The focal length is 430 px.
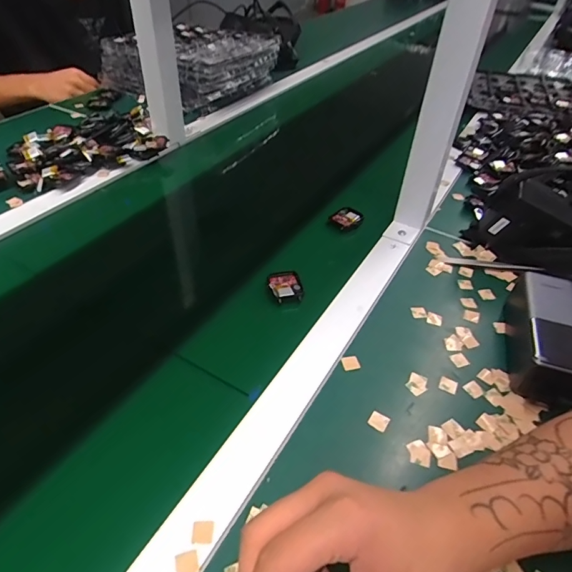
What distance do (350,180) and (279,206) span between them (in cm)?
18.4

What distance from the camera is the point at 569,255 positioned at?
1.684 feet

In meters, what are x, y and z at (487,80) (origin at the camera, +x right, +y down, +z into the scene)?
(0.568, -0.578, 1.210)

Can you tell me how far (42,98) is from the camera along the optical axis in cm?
98.5

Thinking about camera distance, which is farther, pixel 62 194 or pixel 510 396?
pixel 62 194

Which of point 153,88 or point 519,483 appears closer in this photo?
point 519,483

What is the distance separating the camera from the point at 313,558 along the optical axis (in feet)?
0.671

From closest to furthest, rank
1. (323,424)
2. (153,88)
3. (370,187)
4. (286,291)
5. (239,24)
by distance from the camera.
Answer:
1. (323,424)
2. (286,291)
3. (370,187)
4. (153,88)
5. (239,24)

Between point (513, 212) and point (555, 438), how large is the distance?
0.988 ft

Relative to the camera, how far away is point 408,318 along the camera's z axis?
469 mm

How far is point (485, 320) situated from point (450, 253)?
0.407ft

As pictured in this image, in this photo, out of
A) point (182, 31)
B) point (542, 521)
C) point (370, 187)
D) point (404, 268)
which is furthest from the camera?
point (182, 31)

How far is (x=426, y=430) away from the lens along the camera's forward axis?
369mm

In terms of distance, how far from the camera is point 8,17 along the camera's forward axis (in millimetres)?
984

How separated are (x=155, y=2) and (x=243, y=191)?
0.336 meters

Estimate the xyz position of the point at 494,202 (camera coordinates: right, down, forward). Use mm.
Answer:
(262, -106, 540)

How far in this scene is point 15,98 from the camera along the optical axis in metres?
0.990

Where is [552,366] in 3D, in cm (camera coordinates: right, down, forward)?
(22.7, 6.8, 36.6)

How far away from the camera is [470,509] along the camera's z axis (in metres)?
0.252

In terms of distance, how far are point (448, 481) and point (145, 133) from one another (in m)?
0.718

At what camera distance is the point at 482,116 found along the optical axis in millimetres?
938

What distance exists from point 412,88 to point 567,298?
305mm
